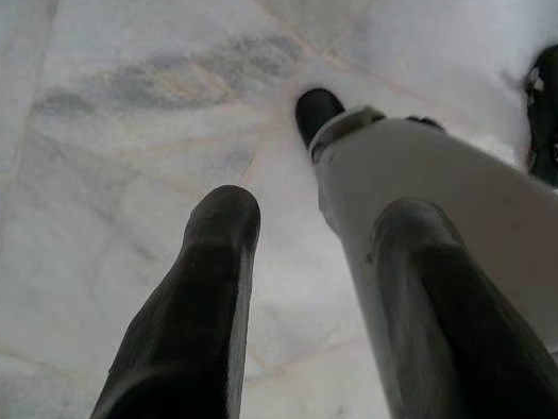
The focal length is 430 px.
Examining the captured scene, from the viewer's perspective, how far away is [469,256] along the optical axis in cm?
7.7

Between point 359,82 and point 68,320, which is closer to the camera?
point 359,82

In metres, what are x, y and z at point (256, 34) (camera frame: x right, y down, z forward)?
(-0.029, -0.229, 0.560)

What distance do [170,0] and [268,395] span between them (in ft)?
2.071

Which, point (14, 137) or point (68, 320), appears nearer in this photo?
point (14, 137)

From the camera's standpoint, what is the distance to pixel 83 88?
587mm

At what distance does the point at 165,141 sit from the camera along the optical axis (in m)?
0.608

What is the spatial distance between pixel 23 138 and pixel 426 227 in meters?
0.664

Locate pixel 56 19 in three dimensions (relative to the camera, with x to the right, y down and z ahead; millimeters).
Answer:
(-289, -247, 558)

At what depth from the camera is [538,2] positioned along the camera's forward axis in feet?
1.782

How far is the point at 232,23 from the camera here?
557 mm

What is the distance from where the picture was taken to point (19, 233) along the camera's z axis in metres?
0.663

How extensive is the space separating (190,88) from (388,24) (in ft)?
0.902

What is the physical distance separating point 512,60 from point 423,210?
1.922 feet

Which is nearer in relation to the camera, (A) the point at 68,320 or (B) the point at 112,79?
(B) the point at 112,79

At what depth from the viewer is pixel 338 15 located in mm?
551

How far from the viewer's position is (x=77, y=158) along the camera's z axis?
62.1cm

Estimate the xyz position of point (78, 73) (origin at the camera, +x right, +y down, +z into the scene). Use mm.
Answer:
(-271, -183, 581)

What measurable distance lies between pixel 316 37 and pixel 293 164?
0.172 metres

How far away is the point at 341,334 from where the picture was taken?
2.318 ft

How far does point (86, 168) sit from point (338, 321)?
450 mm
